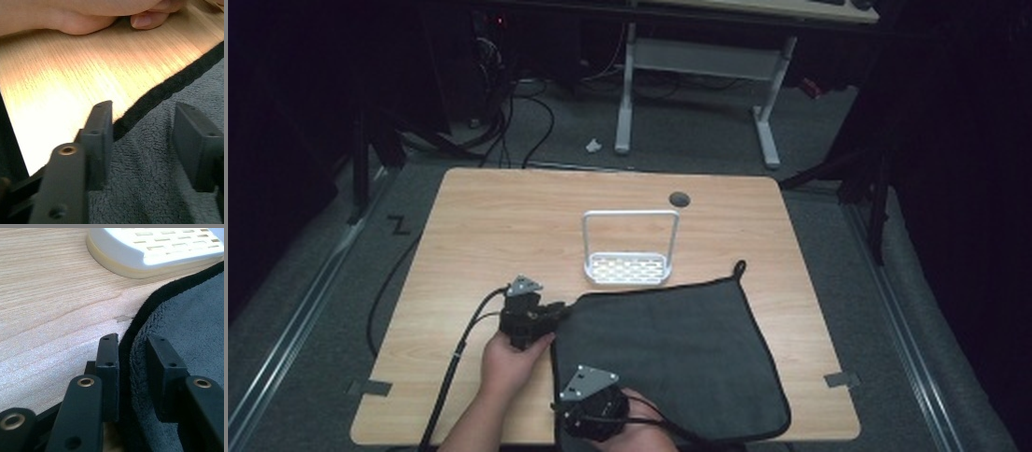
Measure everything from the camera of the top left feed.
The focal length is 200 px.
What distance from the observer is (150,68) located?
140 mm

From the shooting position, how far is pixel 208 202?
82mm

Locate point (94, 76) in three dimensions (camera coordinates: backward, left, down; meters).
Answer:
(-0.140, 0.011, -0.025)

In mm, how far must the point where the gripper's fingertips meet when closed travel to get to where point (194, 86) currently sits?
44

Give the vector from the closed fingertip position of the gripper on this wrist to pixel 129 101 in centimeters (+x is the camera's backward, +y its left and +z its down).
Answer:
(-0.5, 0.7, -1.5)

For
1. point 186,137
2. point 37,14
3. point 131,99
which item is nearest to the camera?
point 186,137

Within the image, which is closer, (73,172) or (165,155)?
(73,172)

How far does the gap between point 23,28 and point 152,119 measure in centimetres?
11.8

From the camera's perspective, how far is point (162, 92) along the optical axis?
0.120 m

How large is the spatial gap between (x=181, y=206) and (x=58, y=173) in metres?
0.055

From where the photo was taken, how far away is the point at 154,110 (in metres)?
0.108

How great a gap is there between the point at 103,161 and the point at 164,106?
0.173 ft

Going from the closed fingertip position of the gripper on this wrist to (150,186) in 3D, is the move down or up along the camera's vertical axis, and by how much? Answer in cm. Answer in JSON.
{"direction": "down", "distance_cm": 2.5}

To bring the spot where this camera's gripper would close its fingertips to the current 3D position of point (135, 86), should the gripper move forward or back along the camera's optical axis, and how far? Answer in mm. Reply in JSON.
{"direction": "forward", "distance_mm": 23}

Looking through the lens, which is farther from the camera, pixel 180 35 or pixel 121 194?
pixel 180 35

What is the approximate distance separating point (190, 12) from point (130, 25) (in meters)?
0.053

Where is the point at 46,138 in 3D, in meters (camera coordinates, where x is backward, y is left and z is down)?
(-0.121, 0.038, 0.016)

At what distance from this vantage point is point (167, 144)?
0.097 metres

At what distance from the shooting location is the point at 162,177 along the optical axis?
0.090 m

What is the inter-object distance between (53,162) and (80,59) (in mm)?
98

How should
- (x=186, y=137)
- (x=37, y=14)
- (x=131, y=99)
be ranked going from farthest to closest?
1. (x=37, y=14)
2. (x=131, y=99)
3. (x=186, y=137)

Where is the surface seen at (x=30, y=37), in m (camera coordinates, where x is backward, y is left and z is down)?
(-0.160, 0.062, -0.057)

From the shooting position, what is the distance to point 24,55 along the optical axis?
0.497ft

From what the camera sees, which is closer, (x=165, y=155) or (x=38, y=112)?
(x=165, y=155)

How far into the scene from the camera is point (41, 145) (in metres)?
0.115

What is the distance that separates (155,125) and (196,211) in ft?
0.139

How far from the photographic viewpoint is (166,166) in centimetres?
9.2
